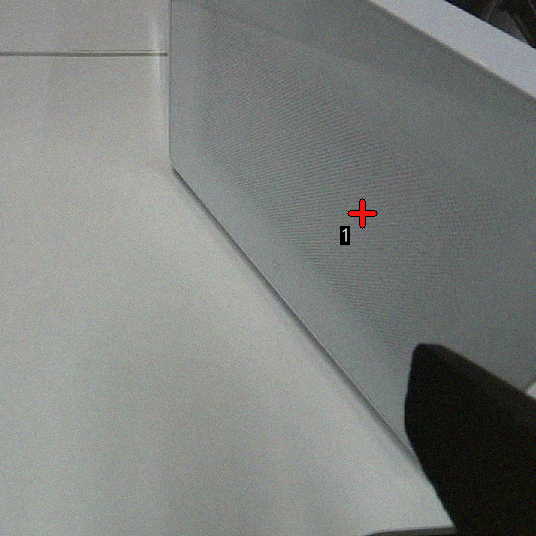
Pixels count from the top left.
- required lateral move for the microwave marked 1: right
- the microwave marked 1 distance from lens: 31 cm
